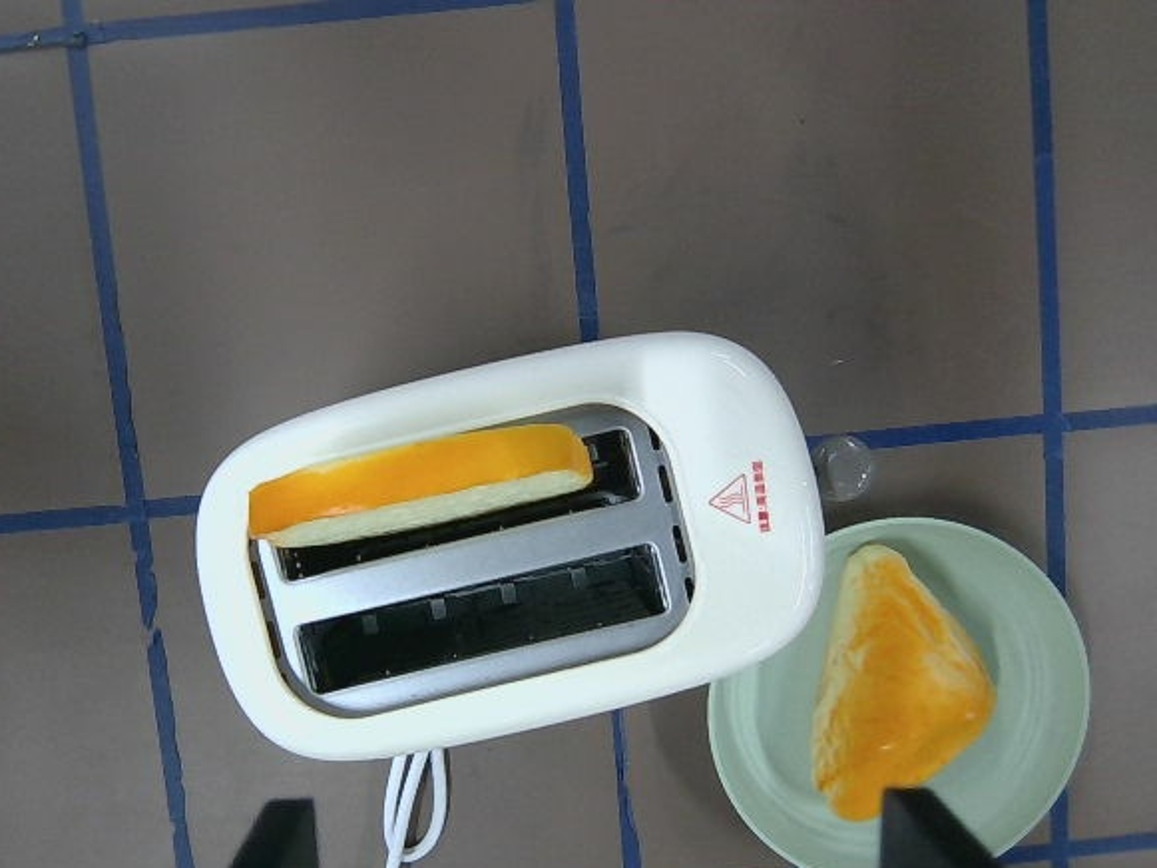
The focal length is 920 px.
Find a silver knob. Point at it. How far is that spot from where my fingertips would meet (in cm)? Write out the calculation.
Where the fingertips would meet: pixel (594, 817), depth ≈ 16.0 cm
Silver knob: pixel (847, 462), depth ≈ 34.3 cm
Ahead = object depth - fingertip depth = 34.3 - 16.0 = 18.3 cm
Right of the fingertips ≈ 10.7 cm
Down from the fingertips ≈ -6.3 cm
Distance = sqrt(ahead^2 + right^2 + down^2) = sqrt(18.3^2 + 10.7^2 + (-6.3)^2) = 22.1 cm
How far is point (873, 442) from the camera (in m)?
0.484
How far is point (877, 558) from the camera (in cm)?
46.5
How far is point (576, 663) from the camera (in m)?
0.325
